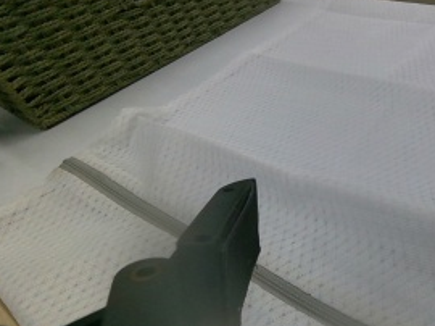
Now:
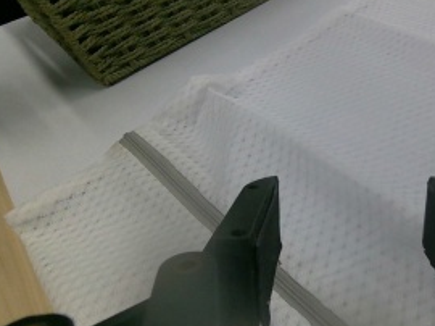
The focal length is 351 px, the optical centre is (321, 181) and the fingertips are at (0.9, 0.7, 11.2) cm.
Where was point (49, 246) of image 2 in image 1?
out of view
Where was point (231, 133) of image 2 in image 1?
[160, 148]
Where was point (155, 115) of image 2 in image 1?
[92, 143]
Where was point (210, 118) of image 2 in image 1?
[141, 141]
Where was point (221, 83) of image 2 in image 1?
[149, 113]
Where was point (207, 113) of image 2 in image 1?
[138, 137]
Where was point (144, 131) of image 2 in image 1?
[82, 155]
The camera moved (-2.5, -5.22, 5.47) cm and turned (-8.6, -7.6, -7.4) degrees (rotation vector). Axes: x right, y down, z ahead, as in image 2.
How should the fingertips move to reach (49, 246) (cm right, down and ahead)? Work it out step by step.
In image 1: out of view, so can't triangulate
Depth ≈ 20.5 cm
Right of the camera ≈ -16.1 cm
Down from the camera ≈ 3.8 cm
Offset = (right, down, depth) - fingertips = (-16.1, 3.8, 20.5) - (0.9, 0.7, 11.2) = (-17.0, 3.1, 9.3) cm
Between the fingers? no
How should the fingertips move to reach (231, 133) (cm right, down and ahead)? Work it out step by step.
In image 1: (160, 148)
Lens distortion: small
Corrected for the turn = (160, 148) rotated by (8.6, 7.6, 7.4) degrees = (218, 79)
Shift in y = 79 - 133 = -54 px
Pixels from centre = 79 - 181 = -102 px
Depth = (focal length × move down - pixels from centre × move ahead) / shift = (351 × (-5.22) - (-102) × 5.47) / (-54) = (-1832.22 - (-557.94)) / (-54) = -1274.28 / (-54) = 23.6 cm
Right of the camera = (x - centre x) × depth / focal length = (231 - 321) × 23.6 / 351 = -6.1 cm
Down from the camera = (y - centre y) × depth / focal length = (133 - 181) × 23.6 / 351 = -3.2 cm
Offset = (right, down, depth) - fingertips = (-6.1, -3.2, 23.6) - (0.9, 0.7, 11.2) = (-7.0, -3.9, 12.4) cm
Between the fingers? no
